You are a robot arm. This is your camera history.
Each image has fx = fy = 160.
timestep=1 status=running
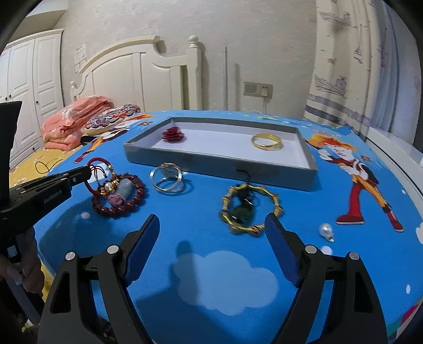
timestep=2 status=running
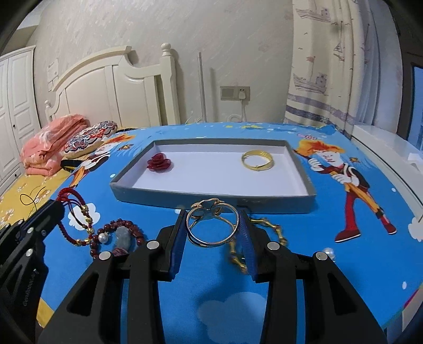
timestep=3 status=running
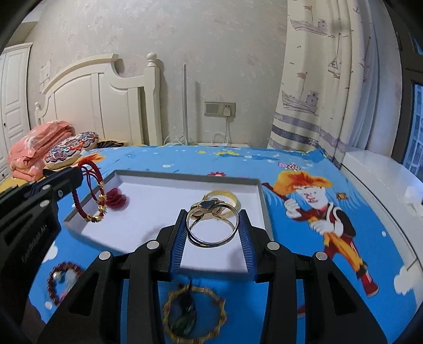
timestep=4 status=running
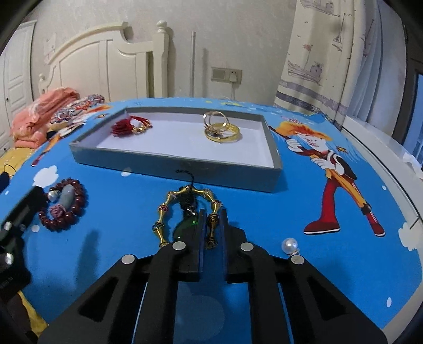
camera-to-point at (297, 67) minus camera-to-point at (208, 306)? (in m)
~0.409 m

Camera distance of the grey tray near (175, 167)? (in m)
~0.164 m

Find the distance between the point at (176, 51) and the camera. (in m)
~0.735 m

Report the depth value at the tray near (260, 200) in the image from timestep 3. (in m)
~0.243 m

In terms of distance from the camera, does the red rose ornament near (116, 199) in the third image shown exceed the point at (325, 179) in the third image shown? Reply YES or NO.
NO

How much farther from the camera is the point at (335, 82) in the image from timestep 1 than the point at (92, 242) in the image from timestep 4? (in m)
0.350 m

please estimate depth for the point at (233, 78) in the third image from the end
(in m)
~0.831 m

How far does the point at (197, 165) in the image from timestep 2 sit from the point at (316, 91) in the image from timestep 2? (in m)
~0.620 m

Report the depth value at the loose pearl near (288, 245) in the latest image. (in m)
~0.112 m

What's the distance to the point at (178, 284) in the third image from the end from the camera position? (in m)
~0.129 m

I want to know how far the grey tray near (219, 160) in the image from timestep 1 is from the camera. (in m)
~0.198 m

